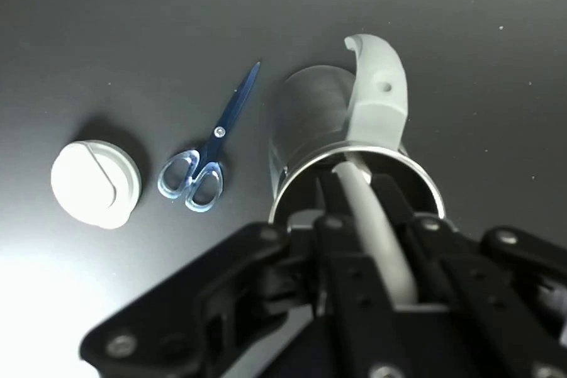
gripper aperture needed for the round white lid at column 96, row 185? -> 8.7 cm
